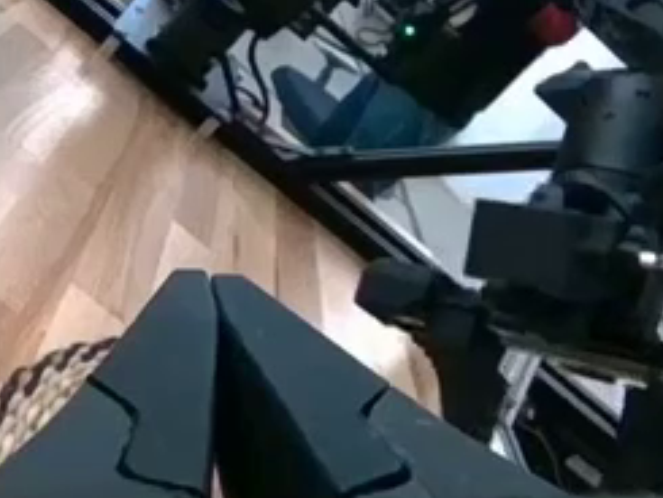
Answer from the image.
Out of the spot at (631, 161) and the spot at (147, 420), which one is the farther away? The spot at (631, 161).
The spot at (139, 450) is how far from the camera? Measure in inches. 2.4 inches.
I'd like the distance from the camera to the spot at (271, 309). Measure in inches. 3.6 inches.
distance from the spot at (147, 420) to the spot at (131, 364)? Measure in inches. 0.4 inches.
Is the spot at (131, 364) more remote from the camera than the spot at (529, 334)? No.
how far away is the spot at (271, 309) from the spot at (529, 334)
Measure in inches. 12.9 inches.
